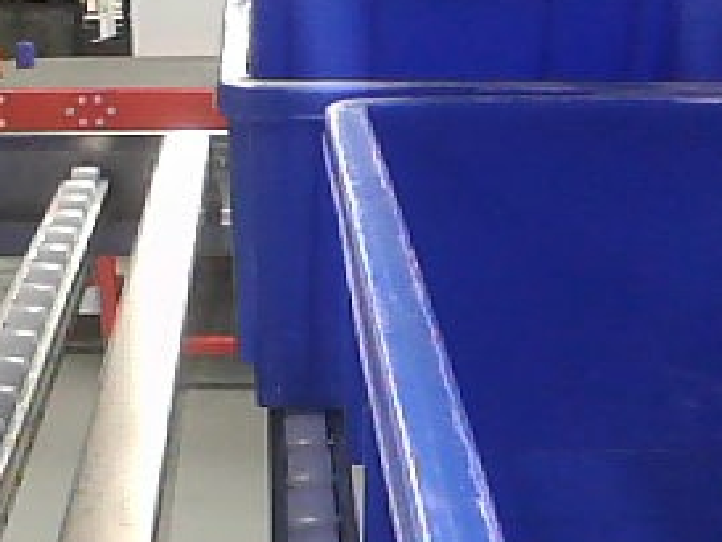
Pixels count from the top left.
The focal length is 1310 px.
> Please determine whether the surface at (281, 96) is closer to the camera than the surface at (464, 56). Write 1 for yes and 0 for no.
1
> Please tell me the depth of the surface at (101, 469) as seen from the camera. (in mm) A rough figure will do. Number only.
547
> Taking depth into account, what's the distance between the surface at (281, 96) and the surface at (326, 199) in mm? A rough figure will do. Number only.
56
> From where the camera stands, is the surface at (392, 62) or the surface at (350, 149) closer?
surface at (350, 149)
